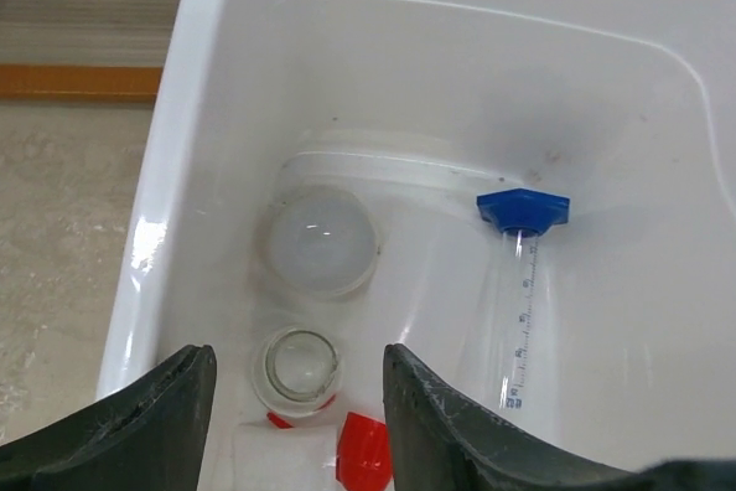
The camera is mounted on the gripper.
The red cap located at x=364, y=465: which way does the white tub located at x=623, y=87 have to move to get there, right or left?
[1] right
[2] left
2
With respect to the image's vertical axis, is the red cap located at x=364, y=465 displaced down or up from the white tub located at x=623, y=87?
[1] up
[2] down
2
Will moving the gripper forward by 4 centimeters undershoot the red cap located at x=364, y=465 at the fingertips?
[1] No
[2] Yes
1
